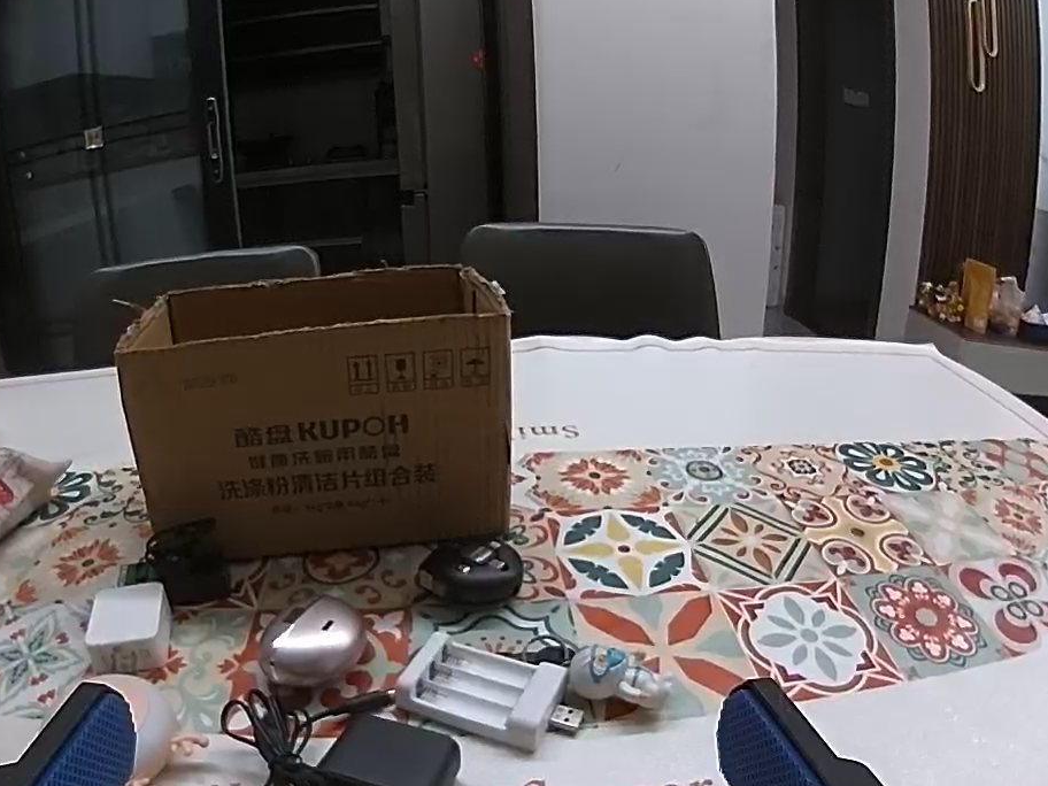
The silver mouse at 313,644 has a width of 57 mm.
In reality, the cardboard box at 313,415 is 223 mm wide.
Between the cardboard box at 313,415 and the silver mouse at 313,644, the one that comes first in depth is the silver mouse.
